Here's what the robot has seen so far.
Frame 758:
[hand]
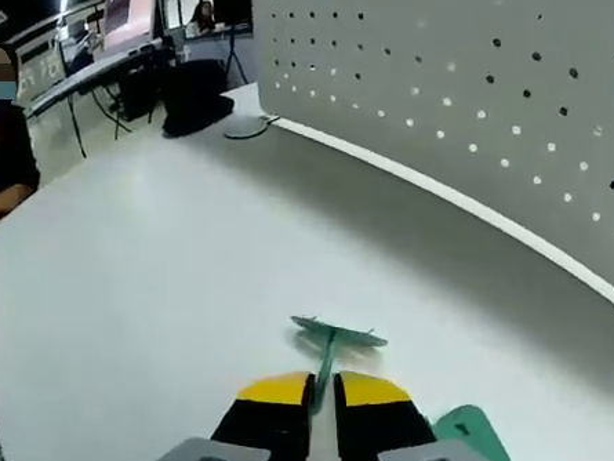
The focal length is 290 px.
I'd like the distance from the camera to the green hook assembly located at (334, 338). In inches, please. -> Approx. 4.9 inches.
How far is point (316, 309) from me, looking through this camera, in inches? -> Approx. 5.8 inches.
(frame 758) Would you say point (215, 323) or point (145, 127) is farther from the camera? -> Point (145, 127).
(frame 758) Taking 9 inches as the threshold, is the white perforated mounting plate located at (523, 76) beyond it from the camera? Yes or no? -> No.
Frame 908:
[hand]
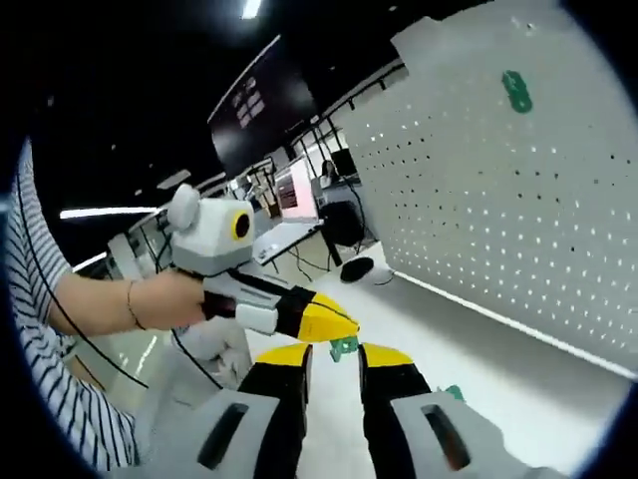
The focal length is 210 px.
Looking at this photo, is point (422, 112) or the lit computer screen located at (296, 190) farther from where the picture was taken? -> The lit computer screen located at (296, 190).
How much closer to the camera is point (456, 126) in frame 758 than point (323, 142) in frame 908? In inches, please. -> 201.1 inches.
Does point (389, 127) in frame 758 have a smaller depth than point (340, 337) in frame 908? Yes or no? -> No.
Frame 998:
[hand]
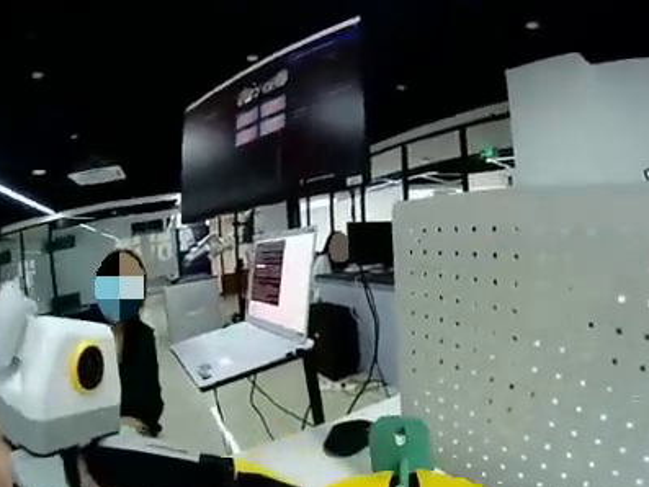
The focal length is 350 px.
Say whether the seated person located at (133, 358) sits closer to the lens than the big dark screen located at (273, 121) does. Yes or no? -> No.
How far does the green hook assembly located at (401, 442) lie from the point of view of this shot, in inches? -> Approx. 4.5 inches.
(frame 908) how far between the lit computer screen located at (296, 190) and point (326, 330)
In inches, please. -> Approx. 27.7 inches.
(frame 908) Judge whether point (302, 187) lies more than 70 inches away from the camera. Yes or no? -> No.
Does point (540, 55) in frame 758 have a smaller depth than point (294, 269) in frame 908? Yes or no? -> Yes.
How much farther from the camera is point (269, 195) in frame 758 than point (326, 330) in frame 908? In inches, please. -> 2.8 inches.
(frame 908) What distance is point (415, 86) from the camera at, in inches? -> Approx. 8.0 inches.
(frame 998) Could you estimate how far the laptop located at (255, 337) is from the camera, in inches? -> Approx. 31.7 inches.
